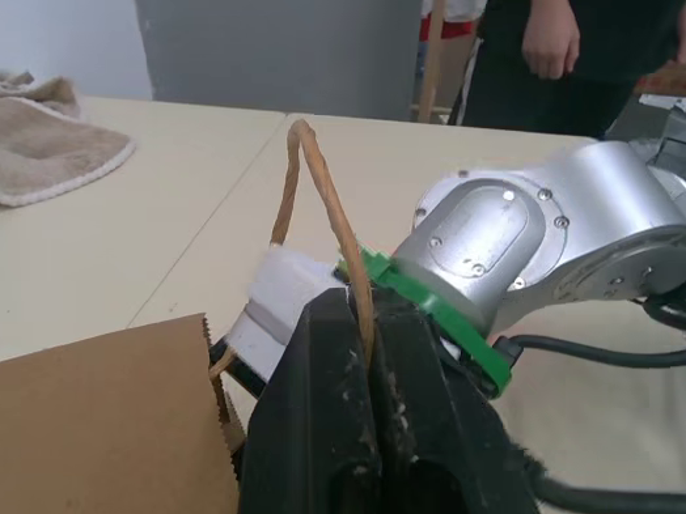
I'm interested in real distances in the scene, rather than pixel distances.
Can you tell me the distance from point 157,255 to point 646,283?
339 millimetres

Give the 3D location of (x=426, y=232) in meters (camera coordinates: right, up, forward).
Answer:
(0.029, 0.009, 0.185)

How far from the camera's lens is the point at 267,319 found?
13.8cm

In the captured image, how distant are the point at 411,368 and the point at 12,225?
48.7 cm

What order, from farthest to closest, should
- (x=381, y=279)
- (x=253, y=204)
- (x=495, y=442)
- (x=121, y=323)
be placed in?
1. (x=253, y=204)
2. (x=121, y=323)
3. (x=381, y=279)
4. (x=495, y=442)

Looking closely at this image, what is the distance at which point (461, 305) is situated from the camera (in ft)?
0.56

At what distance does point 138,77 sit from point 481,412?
38.85 inches

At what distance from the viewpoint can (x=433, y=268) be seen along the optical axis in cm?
17.4

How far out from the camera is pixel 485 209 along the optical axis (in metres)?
0.18

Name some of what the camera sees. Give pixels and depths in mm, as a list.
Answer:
- person [576, 28]: 831 mm

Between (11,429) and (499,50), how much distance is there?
3.033ft

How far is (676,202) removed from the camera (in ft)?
0.67

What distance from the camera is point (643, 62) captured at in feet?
2.94

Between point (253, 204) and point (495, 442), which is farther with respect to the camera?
point (253, 204)

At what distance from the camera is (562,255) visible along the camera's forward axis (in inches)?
7.21

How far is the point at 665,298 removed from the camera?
0.23m

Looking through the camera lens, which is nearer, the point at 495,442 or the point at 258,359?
the point at 495,442

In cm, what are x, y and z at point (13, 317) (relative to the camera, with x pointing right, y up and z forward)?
(-23.2, -4.3, 34.8)
